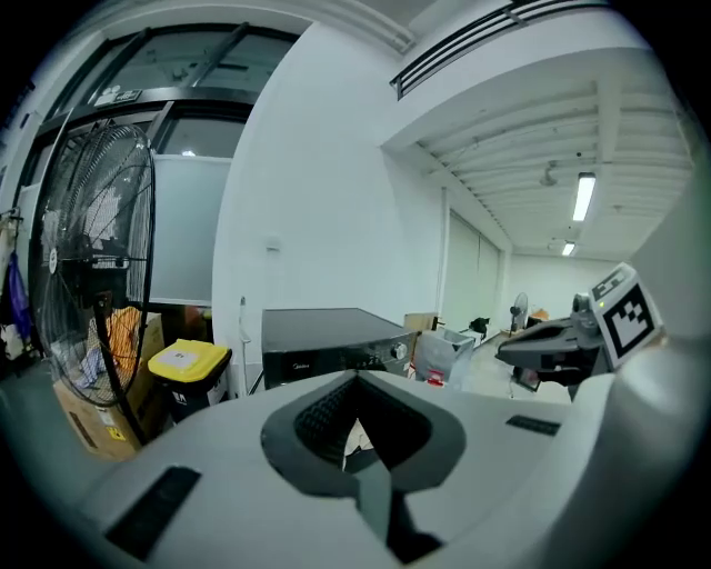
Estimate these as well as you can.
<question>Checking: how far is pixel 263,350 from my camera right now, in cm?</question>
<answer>41.1 cm.</answer>
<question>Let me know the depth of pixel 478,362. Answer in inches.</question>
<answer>102.4 in.</answer>
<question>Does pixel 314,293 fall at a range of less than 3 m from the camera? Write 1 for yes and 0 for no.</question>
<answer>1</answer>
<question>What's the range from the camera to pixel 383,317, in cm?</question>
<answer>157.5 cm.</answer>
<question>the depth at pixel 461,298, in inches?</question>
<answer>107.3 in.</answer>
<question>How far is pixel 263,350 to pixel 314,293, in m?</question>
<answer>0.810 m.</answer>
